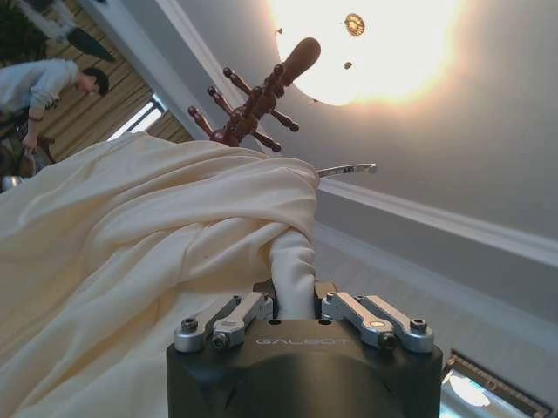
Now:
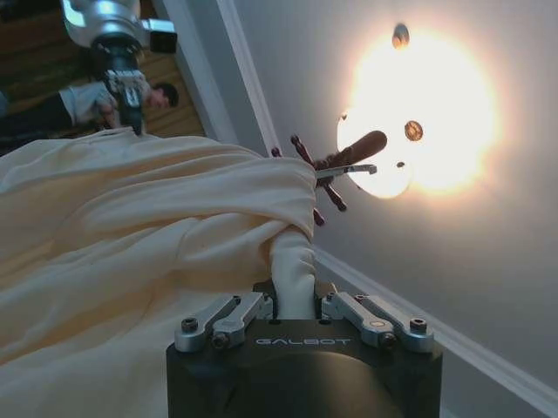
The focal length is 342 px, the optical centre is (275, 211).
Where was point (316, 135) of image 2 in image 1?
[261, 57]
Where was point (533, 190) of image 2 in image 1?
[482, 54]
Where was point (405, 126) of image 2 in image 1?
[345, 22]
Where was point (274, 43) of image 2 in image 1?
out of view
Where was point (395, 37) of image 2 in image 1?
out of view
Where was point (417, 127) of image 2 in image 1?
[357, 20]
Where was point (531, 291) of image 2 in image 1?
[498, 153]
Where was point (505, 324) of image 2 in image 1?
[481, 191]
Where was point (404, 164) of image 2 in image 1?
[351, 64]
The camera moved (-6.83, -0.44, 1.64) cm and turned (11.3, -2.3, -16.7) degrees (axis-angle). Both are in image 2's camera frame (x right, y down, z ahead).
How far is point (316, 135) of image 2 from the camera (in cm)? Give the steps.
Same point in image 1: (261, 57)
Lens distortion: small
Without the rotation = (261, 57) rotated by (-11.3, 2.3, 16.7) degrees = (308, 136)
Parallax in x = 308 - 316 = -8 px, too small to triangulate
Estimated depth: about 299.6 cm
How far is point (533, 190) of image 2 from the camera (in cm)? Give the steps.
Same point in image 1: (482, 54)
Lens distortion: small
Without the rotation = (482, 54) rotated by (-11.3, 2.3, 16.7) degrees = (516, 190)
Parallax in x = 516 - 533 = -17 px
Pixels from centre = 516 - 275 = 241 px
Depth = (focal length * move right - pixels from centre * move ahead) / parallax = (342 * (-6.83) - 241 * 1.64) / (-17) = (-2335.86 - 395.24) / (-17) = -2731.1 / (-17) = 160.7 cm
